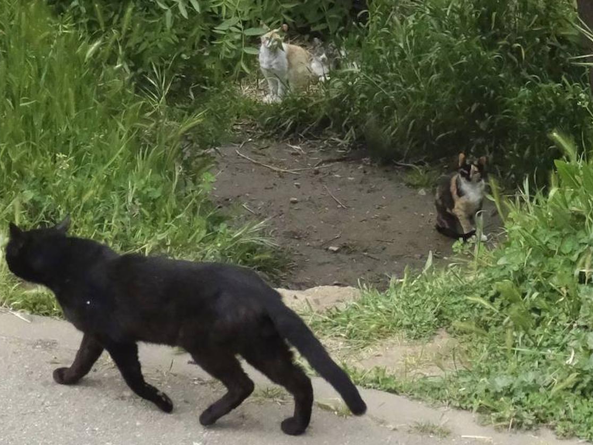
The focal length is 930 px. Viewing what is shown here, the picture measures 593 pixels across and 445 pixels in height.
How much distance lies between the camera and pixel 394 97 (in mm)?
9245

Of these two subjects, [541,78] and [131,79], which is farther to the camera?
[541,78]

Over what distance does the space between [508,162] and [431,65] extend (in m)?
1.20

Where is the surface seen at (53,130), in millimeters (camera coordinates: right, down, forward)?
(-1538, -584, 5918)

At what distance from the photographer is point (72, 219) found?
5397mm

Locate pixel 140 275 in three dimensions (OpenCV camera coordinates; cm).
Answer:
(-62, 21, 374)

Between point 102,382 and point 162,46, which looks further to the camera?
point 162,46

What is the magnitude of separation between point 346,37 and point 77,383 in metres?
7.25

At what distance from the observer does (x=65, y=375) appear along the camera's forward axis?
405cm

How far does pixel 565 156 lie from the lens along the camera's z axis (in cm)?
587

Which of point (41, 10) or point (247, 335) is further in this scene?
point (41, 10)

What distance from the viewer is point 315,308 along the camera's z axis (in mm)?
5367

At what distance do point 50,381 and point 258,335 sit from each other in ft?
3.56

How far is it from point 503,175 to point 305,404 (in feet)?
18.4

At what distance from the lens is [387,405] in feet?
13.1

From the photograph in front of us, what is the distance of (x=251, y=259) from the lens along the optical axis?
682 centimetres

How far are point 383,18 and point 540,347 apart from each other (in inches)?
245

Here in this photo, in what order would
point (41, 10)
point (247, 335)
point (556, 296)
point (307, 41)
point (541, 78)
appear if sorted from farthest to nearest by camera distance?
point (307, 41) → point (541, 78) → point (41, 10) → point (556, 296) → point (247, 335)

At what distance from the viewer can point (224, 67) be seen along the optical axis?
31.9 feet

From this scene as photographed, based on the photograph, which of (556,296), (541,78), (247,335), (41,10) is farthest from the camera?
(541,78)

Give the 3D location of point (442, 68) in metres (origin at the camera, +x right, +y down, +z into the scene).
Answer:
(1.40, -1.48, 8.98)

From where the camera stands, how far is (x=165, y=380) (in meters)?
4.15

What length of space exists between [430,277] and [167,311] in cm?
214
